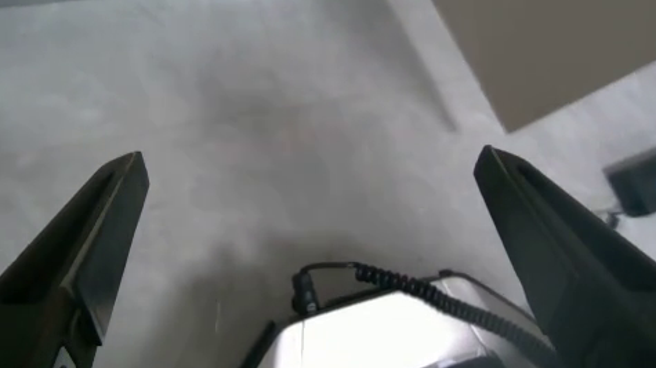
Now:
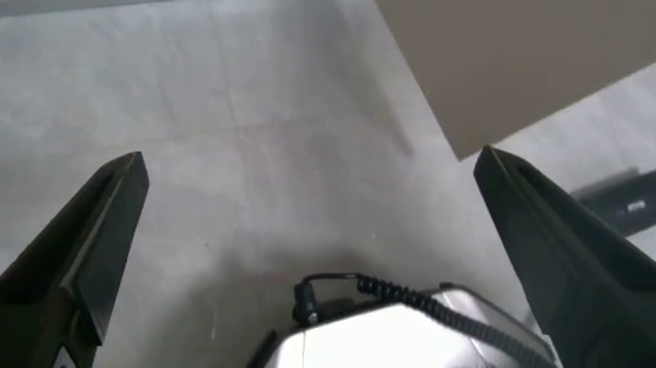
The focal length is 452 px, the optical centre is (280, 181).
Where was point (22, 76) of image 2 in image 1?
[76, 60]
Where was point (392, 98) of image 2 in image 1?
[434, 76]
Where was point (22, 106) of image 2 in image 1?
[77, 90]
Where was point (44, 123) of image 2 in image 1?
[99, 106]
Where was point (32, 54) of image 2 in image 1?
[85, 38]
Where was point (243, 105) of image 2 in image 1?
[290, 85]
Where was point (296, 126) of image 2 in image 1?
[342, 105]
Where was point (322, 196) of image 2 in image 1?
[369, 174]
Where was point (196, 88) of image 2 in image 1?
[245, 70]
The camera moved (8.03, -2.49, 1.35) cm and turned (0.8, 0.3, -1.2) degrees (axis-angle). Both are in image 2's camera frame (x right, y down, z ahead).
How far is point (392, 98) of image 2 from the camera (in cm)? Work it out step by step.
In image 1: (434, 76)
Lens distortion: small
With the camera's turn undone = (434, 76) rotated by (-0.8, -0.3, 1.2) degrees = (433, 86)
Shift in x = 433 − 392 = 41 px
Pixels from centre = 433 − 280 = 153 px
Depth = (focal length × move right − pixels from centre × move ahead) / shift = (452 × 8.03 − 153 × 1.35) / 41 = (3629.56 − 206.55) / 41 = 3423.01 / 41 = 83.5 cm
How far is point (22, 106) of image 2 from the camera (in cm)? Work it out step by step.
In image 1: (77, 90)
Lens distortion: small
With the camera's turn undone = (77, 90) rotated by (-0.8, -0.3, 1.2) degrees = (77, 92)
Shift in x = 77 − 22 = 55 px
Pixels from centre = 77 − 280 = -203 px
Depth = (focal length × move right − pixels from centre × move ahead) / shift = (452 × 8.03 − (-203) × 1.35) / 55 = (3629.56 − (-274.05)) / 55 = 3903.61 / 55 = 71.0 cm
